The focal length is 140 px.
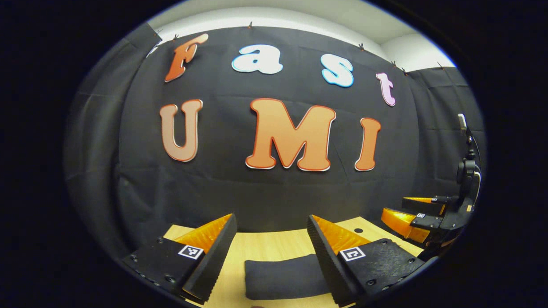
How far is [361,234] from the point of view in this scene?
439 mm

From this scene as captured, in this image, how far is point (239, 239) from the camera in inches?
18.42

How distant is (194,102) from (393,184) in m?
1.088

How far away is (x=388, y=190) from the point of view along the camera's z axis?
58.0 centimetres

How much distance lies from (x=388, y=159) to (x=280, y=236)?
71.6cm

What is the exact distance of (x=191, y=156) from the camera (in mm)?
506

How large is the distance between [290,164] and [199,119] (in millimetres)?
420

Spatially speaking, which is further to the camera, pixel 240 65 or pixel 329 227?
pixel 240 65

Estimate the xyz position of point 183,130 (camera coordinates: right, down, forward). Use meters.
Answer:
(-0.373, -0.112, 0.495)

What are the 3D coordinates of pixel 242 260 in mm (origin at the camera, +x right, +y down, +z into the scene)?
(-104, 397, 332)

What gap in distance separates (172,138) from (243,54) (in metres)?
0.523

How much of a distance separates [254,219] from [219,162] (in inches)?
12.75

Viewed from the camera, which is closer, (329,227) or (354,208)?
(329,227)

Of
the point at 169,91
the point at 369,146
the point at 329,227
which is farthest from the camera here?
the point at 369,146

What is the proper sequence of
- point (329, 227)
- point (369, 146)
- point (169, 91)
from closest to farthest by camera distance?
point (329, 227) → point (169, 91) → point (369, 146)

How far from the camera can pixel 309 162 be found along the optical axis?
1.863ft

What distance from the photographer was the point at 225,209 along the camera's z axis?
553 millimetres

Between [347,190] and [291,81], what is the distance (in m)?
0.628

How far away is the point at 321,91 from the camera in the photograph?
21.30 inches

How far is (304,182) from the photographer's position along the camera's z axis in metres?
0.582

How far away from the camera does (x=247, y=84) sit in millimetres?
503

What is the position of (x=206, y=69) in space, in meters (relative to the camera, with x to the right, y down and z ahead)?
(-0.302, -0.436, 0.481)
